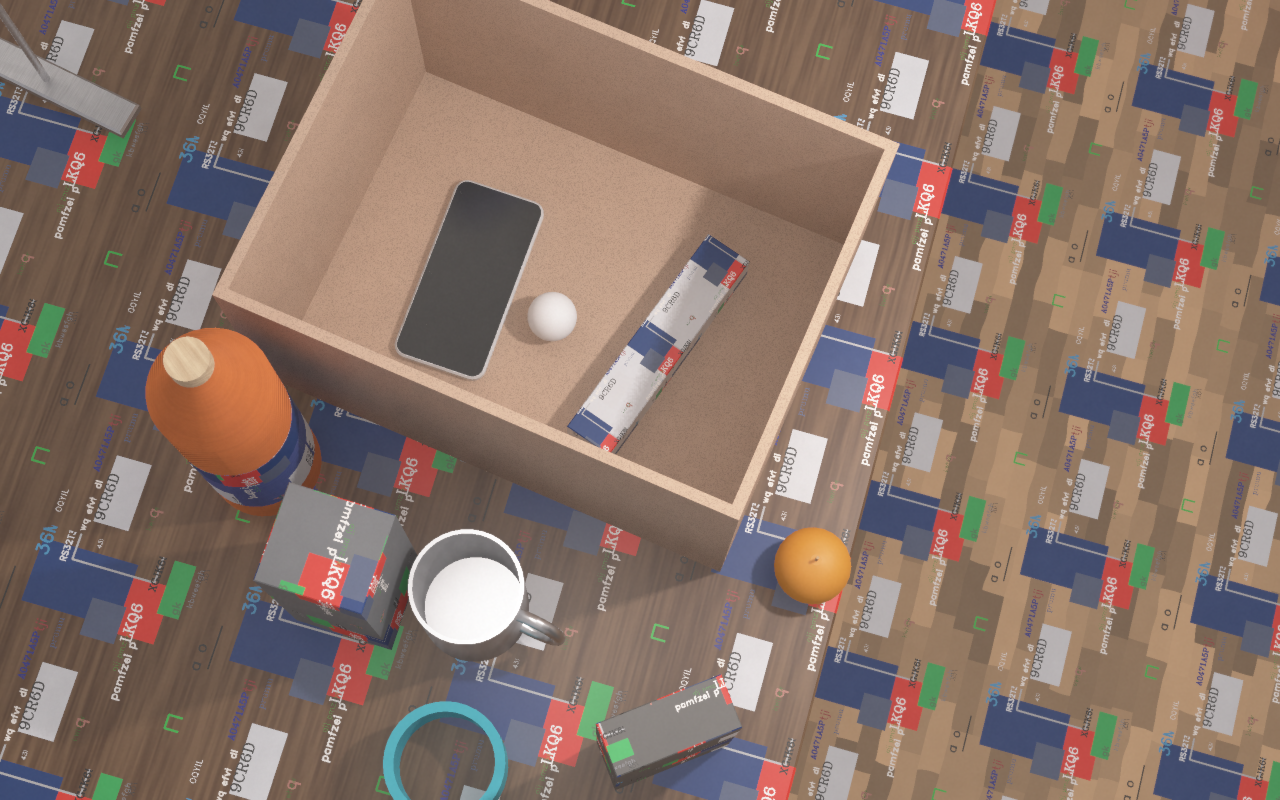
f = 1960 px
true distance the box at pixel (338, 565) to the ball at pixel (552, 316) - 31 cm
the box at pixel (338, 565) observed depth - 135 cm
the ball at pixel (552, 316) distance from viewpoint - 156 cm
farther target (the point at (934, 254), the point at (303, 494)) - The point at (934, 254)
distance the point at (149, 496) to the point at (303, 494) - 26 cm
real distance the point at (886, 382) to the point at (512, 125) - 38 cm
the point at (886, 382) distance to camera - 159 cm
